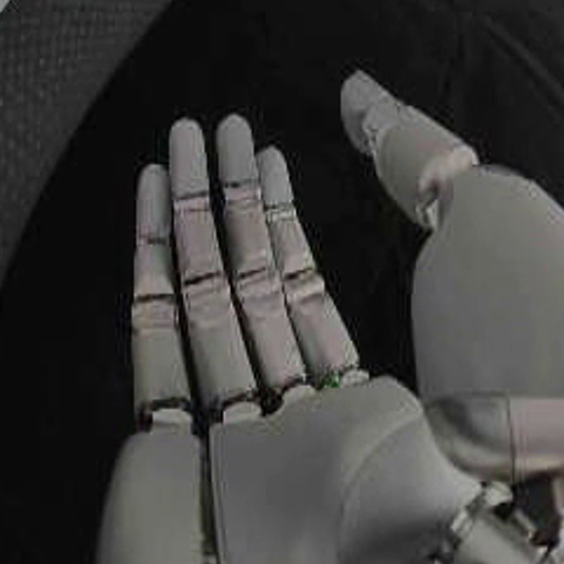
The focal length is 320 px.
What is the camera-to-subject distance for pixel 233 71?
263 millimetres

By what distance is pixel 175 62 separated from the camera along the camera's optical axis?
0.259m

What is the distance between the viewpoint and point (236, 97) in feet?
0.866

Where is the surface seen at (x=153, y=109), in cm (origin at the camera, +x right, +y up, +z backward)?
(-12.0, 11.5, -25.7)

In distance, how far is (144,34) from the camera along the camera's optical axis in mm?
250

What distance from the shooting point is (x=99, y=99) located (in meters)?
0.250

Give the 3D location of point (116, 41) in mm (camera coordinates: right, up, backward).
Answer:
(-152, 150, -221)

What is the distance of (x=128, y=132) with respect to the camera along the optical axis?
0.255m

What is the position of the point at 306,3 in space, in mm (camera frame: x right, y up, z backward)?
(14, 228, -270)

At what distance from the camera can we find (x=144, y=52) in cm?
25.5

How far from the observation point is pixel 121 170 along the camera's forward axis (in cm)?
25.4

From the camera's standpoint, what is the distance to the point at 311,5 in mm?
272
